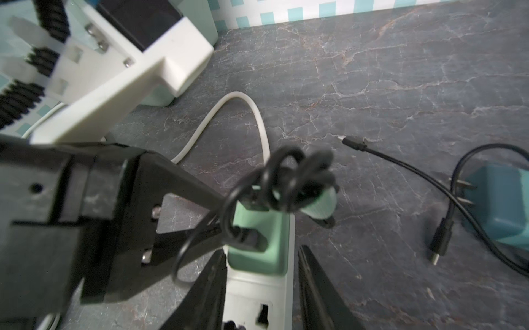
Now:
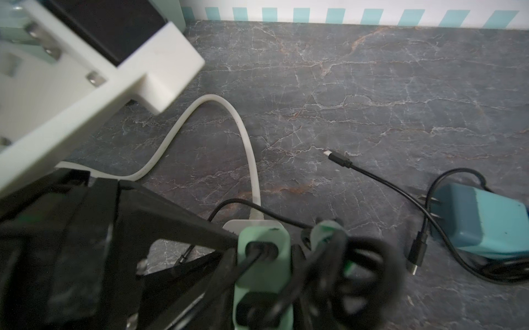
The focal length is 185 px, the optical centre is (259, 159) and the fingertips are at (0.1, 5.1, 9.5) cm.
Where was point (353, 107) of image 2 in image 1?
[376, 92]
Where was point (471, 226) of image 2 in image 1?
[509, 212]
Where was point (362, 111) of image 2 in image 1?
[386, 96]
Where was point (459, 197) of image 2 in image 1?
[496, 178]
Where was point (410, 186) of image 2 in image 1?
[440, 172]
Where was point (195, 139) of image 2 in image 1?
[220, 132]
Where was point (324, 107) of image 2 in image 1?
[344, 96]
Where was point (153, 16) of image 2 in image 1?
[171, 12]
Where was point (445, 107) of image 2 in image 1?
[495, 84]
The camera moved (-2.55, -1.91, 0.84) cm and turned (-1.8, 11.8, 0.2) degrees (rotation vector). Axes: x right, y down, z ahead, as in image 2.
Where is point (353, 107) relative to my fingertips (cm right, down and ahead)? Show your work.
Same point in image 1: (376, 92)
Lens distortion: small
Corrected for the turn = (376, 92) rotated by (1.8, -11.8, -0.2) degrees = (329, 92)
Shift in x = 329 - 353 = -24 px
Pixels from centre = 329 - 259 = 70 px
Depth = (focal length * move right - pixels from centre * move ahead) / shift = (185 * (-2.55) - 70 * 0.84) / (-24) = (-471.75 - 58.8) / (-24) = -530.55 / (-24) = 22.1 cm
Right of the camera ≈ 11.2 cm
Down from the camera ≈ -5.9 cm
From the fingertips = (right, down, depth) - fingertips = (11.2, -5.9, 22.1) - (0.1, 5.1, 9.5) = (11.1, -11.0, 12.6) cm
If I closed now, would that point be between the fingertips? no
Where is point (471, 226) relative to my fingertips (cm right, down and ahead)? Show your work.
Same point in image 1: (509, 212)
Lens distortion: small
Corrected for the turn = (509, 212) rotated by (1.8, -11.8, -0.2) degrees = (423, 195)
Shift in x = 423 - 471 = -48 px
Pixels from centre = 423 - 259 = 164 px
Depth = (focal length * move right - pixels from centre * move ahead) / shift = (185 * (-2.55) - 164 * 0.84) / (-48) = (-471.75 - 137.76) / (-48) = -609.51 / (-48) = 12.7 cm
Right of the camera ≈ 14.5 cm
Down from the camera ≈ 4.3 cm
From the fingertips = (right, down, depth) - fingertips = (14.5, 4.3, 12.7) - (0.1, 5.1, 9.5) = (14.4, -0.8, 3.2) cm
If I closed now, would that point be between the fingertips? no
